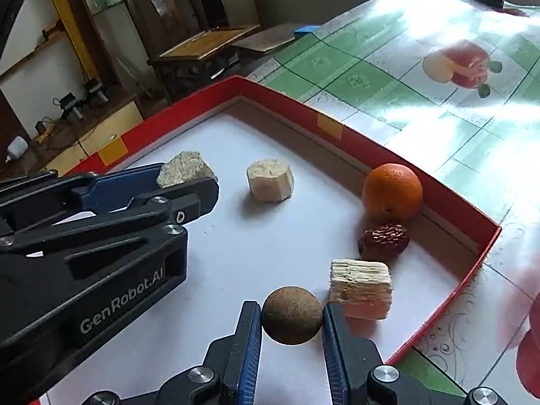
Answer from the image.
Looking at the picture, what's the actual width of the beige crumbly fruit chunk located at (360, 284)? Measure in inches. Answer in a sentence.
A gripper closing on the beige crumbly fruit chunk located at (360, 284) needs an opening of about 1.1 in.
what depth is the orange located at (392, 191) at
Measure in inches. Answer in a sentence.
By my estimate, the orange located at (392, 191) is 6.5 in from the camera.
